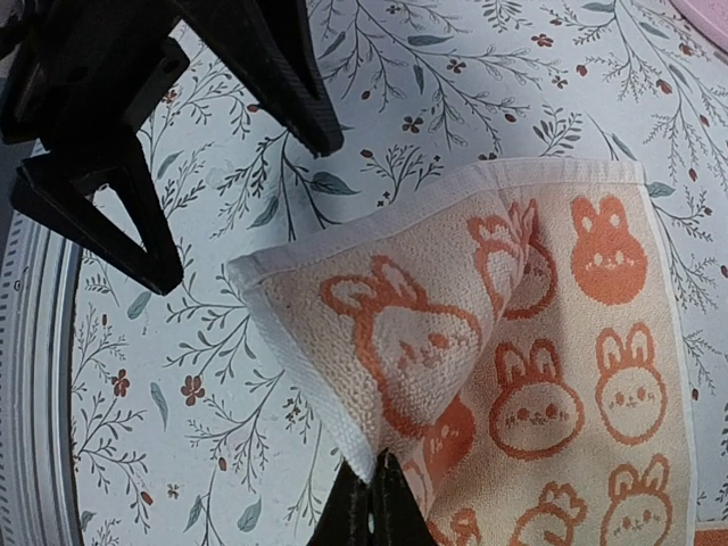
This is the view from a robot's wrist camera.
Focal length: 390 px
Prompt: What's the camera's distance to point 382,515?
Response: Point 382,515 sits 6.5 cm from the camera.

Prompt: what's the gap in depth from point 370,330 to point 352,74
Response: Behind point 370,330, at a greater camera distance, sits point 352,74, by 15.2 cm.

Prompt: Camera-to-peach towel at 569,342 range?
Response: The camera sees the peach towel at 569,342 at a depth of 18.5 cm.

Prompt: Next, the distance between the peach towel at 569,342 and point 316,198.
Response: Measured point to point, the peach towel at 569,342 and point 316,198 are 16.7 cm apart.

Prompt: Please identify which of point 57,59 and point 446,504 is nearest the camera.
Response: In the depth comparison of point 57,59 and point 446,504, the closer one is point 57,59.

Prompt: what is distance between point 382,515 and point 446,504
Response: A string stretched from point 382,515 to point 446,504 would measure 13.4 cm.

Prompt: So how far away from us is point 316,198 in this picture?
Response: From where the picture was taken, point 316,198 is about 23.1 cm away.

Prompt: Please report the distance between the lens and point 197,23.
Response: As far as I can tell, point 197,23 is 7.4 cm from the camera.

